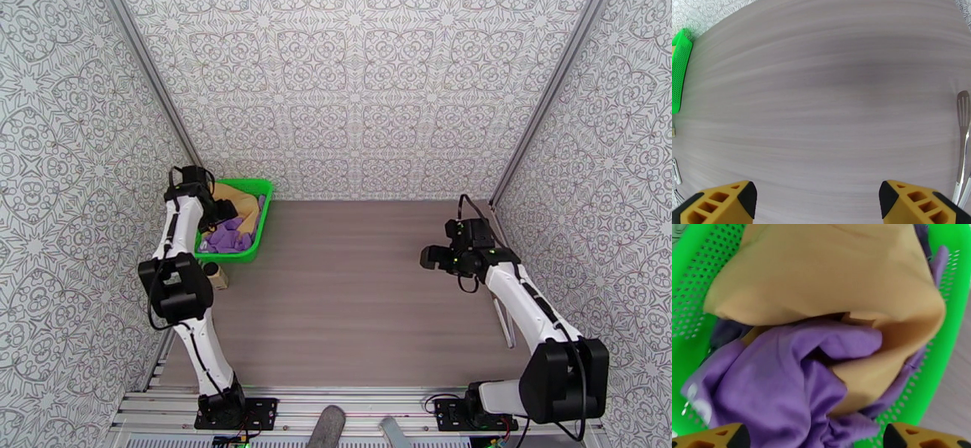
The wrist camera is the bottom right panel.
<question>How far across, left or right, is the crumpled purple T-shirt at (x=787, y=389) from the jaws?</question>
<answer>Left: 1.6 centimeters</answer>
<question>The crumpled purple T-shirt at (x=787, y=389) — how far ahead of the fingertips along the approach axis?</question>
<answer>Around 4.5 centimeters</answer>
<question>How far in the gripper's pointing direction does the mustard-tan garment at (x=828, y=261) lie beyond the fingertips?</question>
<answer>Around 11.2 centimeters</answer>
